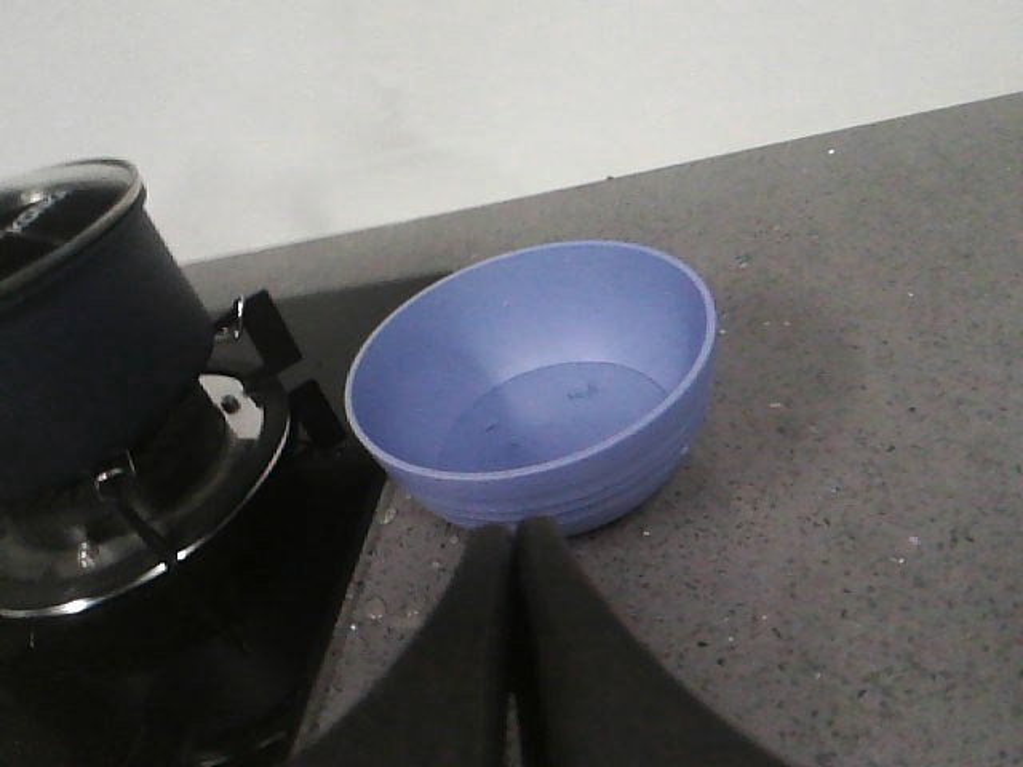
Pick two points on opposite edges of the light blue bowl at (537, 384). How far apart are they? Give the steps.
Physical span: about 14.3 cm
Edges: (350, 369), (709, 396)
Apparent span = sqrt((709 - 350)^2 + (396 - 369)^2) = 360 px
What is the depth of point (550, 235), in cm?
52.1
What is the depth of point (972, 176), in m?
0.446
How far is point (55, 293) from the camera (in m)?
0.291
